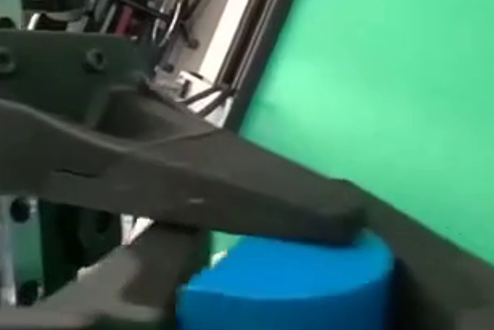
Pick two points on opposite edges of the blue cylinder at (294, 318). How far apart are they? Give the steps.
Real span ≈ 2.7 cm
Edges: (179, 318), (386, 318)
Span in the image = 386 - 179 = 207 px
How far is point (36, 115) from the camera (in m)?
0.090
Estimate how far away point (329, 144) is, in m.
0.394
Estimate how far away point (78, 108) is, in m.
0.116
